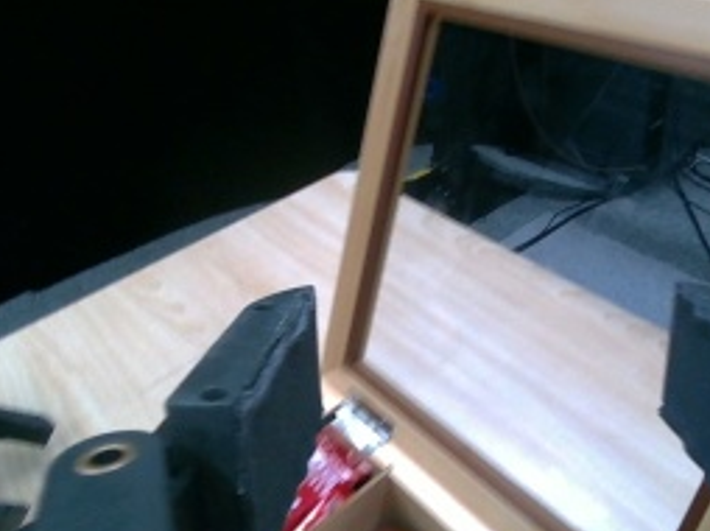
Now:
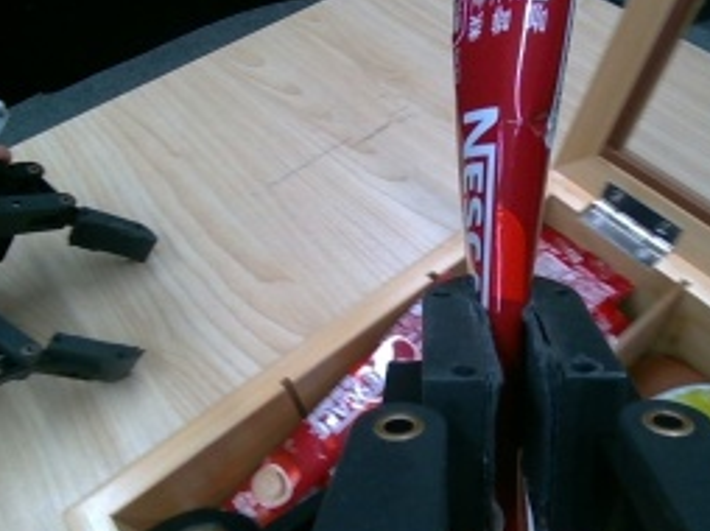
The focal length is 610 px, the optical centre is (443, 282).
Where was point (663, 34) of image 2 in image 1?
[364, 282]
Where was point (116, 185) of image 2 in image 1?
[15, 399]
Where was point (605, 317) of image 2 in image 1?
[340, 497]
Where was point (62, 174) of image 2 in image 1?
out of view
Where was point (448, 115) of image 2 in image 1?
hidden
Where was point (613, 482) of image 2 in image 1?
on the gripper
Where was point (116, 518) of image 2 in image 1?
out of view
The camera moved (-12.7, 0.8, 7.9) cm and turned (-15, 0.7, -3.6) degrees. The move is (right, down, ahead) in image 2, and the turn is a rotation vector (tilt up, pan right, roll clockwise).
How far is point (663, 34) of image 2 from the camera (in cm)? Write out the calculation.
In image 1: (364, 282)
Lens distortion: small
Without the rotation = (364, 282) rotated by (15, -0.7, 3.6) degrees = (359, 113)
Parallax in x = 359 - 663 = -304 px
Pixels from centre = 359 - 443 = -84 px
Depth = (focal length * move right - pixels from centre * move ahead) / parallax = (610 * (-12.7) - (-84) * 7.9) / (-304) = (-7747 - (-663.6)) / (-304) = -7083.4 / (-304) = 23.3 cm
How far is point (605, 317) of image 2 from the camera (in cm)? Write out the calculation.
In image 1: (340, 497)
Lens distortion: small
Without the rotation = (340, 497) rotated by (15, -0.7, 3.6) degrees = (330, 323)
Parallax in x = 330 - 605 = -275 px
Pixels from centre = 330 - 443 = -113 px
Depth = (focal length * move right - pixels from centre * move ahead) / parallax = (610 * (-12.7) - (-113) * 7.9) / (-275) = (-7747 - (-892.7)) / (-275) = -6854.3 / (-275) = 24.9 cm
